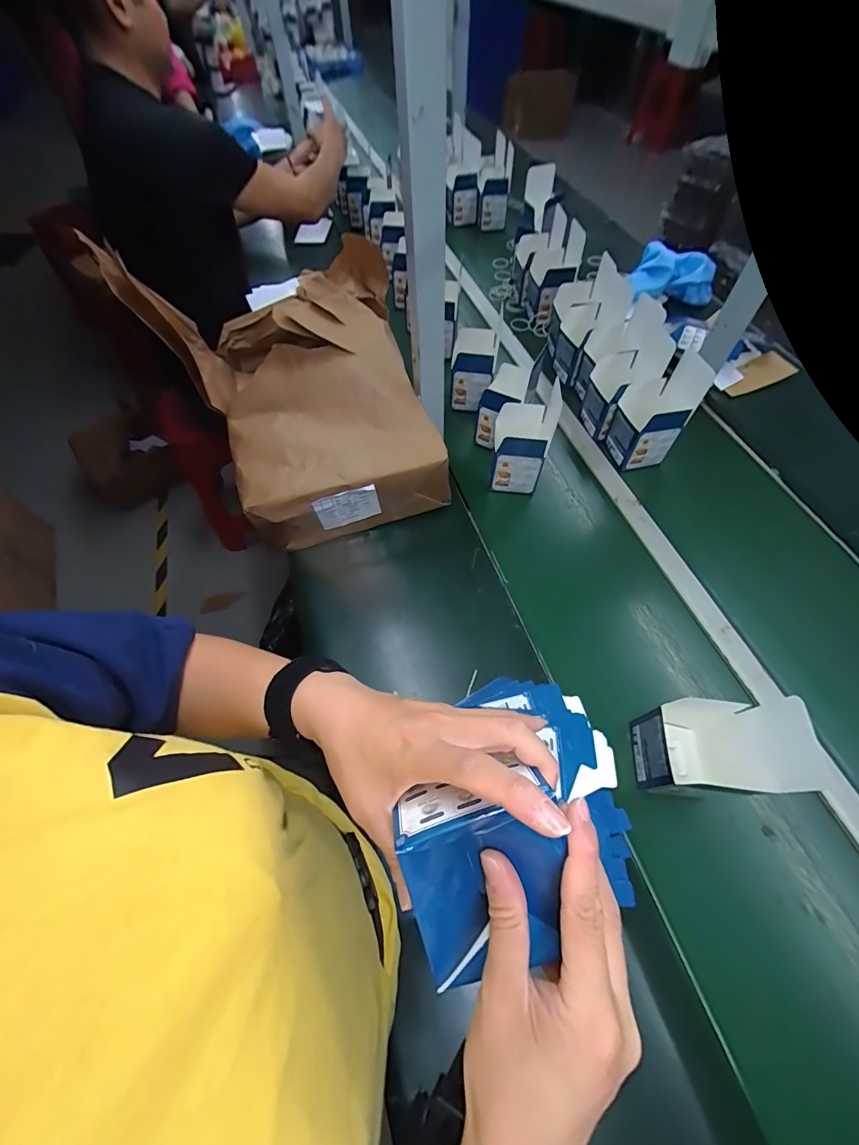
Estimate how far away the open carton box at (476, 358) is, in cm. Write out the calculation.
Edge pixels: (501, 305), (454, 410)
Real span ≈ 22.5 cm
Span in the image = √((501 − 454)² + (410 − 305)²) = 115 px
Focal length ≈ 420 px
Depth = focal length × real span / span in the image = 420 × 22.5 / 115 = 82.2 cm
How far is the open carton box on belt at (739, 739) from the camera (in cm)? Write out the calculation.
Edge pixels: (631, 747), (820, 744)
Real span ≈ 21.0 cm
Span in the image = √((820 − 631)² + (747 − 744)²) = 189 px
Depth = focal length × real span / span in the image = 420 × 21.0 / 189 = 46.7 cm
